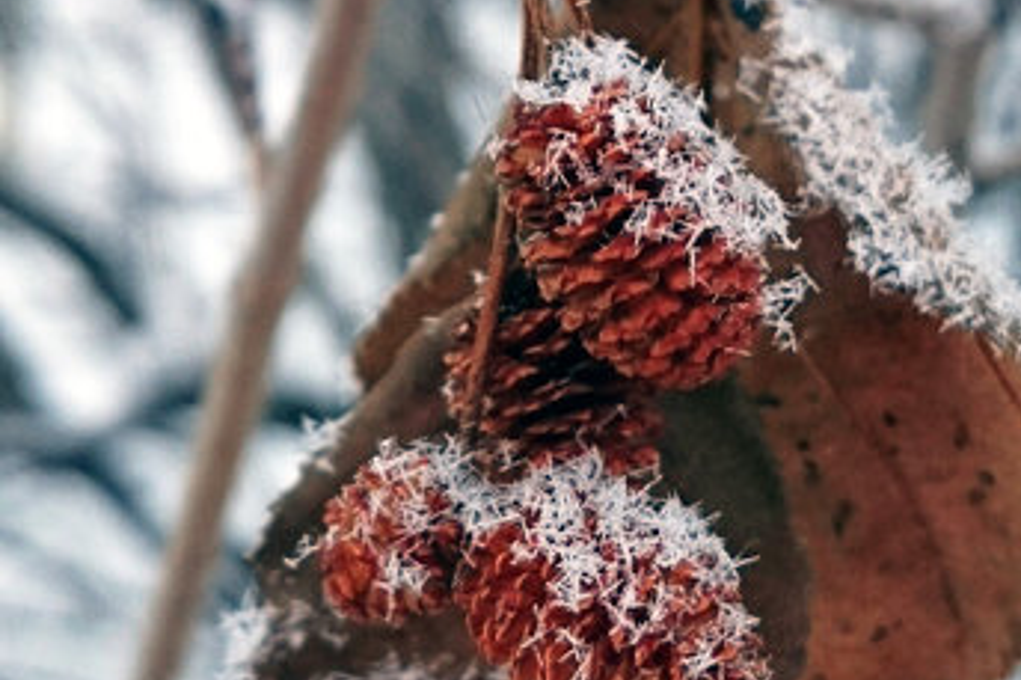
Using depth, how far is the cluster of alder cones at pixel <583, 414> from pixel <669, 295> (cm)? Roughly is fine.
roughly 1 centimeter
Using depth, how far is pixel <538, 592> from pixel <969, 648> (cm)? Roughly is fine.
roughly 3 centimeters
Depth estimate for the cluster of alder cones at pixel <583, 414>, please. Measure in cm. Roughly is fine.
10 centimeters.
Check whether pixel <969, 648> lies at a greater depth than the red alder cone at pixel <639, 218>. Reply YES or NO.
YES
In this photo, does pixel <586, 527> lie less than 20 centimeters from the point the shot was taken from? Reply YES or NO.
YES
